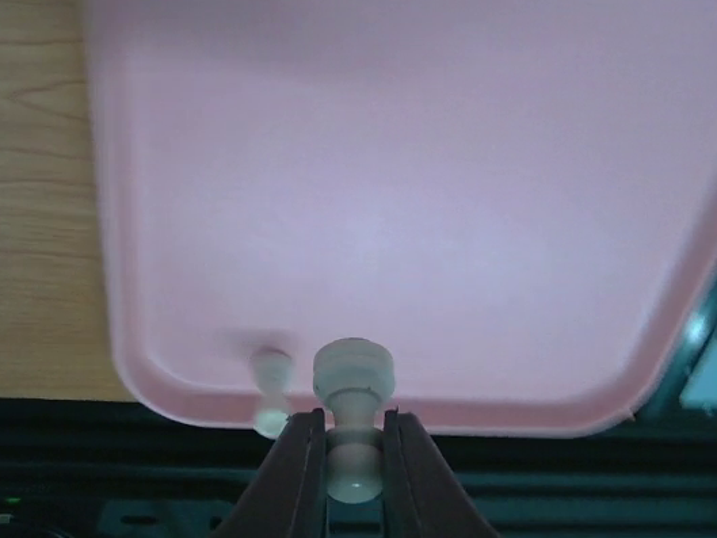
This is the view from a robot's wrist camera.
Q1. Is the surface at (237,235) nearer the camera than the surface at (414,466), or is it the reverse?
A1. The surface at (414,466).

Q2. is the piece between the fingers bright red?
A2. No, it's whitish.

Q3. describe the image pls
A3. A dark gripper has a pale pawn-shaped piece between its fingers, with a similar piece near the edge of a pink tray.

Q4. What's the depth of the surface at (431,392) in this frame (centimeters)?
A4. 23.1 centimeters.

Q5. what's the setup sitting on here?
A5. There's a pink tray with a raised rim, with a light wood-grain surface visible beside it.

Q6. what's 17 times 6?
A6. It's 102.

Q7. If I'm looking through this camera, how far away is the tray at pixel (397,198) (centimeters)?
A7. 18.5 centimeters.

